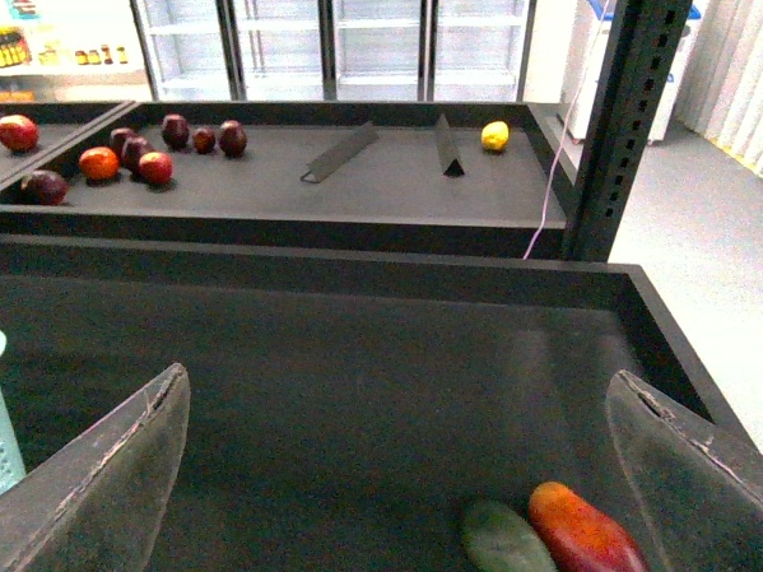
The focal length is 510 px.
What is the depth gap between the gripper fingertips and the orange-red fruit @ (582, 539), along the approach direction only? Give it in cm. 19.1
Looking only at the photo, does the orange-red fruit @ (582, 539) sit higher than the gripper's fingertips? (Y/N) N
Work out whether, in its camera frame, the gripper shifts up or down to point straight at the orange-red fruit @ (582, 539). down
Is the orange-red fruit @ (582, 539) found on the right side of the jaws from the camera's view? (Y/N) Y
